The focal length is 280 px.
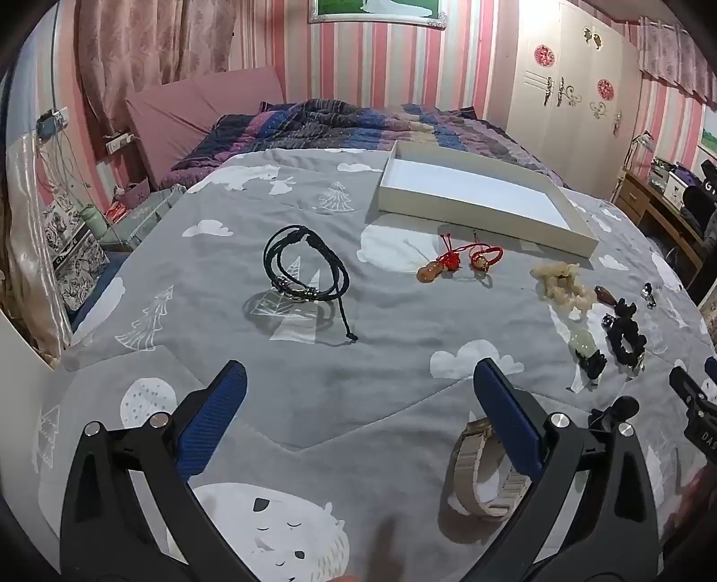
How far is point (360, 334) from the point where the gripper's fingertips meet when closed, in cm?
8.4

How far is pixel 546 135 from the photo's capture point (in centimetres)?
183.2

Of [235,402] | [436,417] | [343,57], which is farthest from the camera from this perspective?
[343,57]

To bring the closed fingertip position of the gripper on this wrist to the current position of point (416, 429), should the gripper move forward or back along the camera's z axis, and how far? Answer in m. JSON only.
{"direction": "forward", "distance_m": 0.030}

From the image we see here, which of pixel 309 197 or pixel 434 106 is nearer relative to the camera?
pixel 309 197

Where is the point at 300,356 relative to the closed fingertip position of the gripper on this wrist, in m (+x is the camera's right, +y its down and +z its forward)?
(-0.042, 0.017, 0.067)

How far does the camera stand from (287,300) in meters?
0.24

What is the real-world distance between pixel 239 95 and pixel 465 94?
7.195ft

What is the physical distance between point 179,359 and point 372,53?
3046 millimetres

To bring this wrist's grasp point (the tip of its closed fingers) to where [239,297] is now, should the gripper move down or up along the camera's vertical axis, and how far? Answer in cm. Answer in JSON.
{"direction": "up", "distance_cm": 2.4}

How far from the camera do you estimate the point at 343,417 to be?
167 millimetres

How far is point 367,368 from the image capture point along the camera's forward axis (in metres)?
0.19

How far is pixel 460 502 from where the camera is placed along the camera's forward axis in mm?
121

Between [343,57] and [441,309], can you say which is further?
[343,57]

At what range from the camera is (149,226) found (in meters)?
0.92

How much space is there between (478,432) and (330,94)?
3.13m

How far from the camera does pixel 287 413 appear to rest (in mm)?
166

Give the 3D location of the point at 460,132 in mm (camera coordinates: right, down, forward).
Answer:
(682, -1027, 1564)

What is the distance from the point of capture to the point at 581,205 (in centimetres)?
43.7

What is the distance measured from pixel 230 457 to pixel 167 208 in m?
1.29

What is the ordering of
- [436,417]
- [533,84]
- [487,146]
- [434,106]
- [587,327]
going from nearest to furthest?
[436,417] < [587,327] < [487,146] < [533,84] < [434,106]

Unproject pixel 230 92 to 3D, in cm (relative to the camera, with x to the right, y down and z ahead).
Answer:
(-98.6, -149.6, 157.9)

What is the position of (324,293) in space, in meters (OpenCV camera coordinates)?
(-0.028, 0.006, 0.227)

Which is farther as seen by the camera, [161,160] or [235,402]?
[161,160]

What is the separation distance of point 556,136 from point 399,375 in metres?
2.84

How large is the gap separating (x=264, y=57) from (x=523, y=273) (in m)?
3.18

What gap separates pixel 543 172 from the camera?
3.313ft
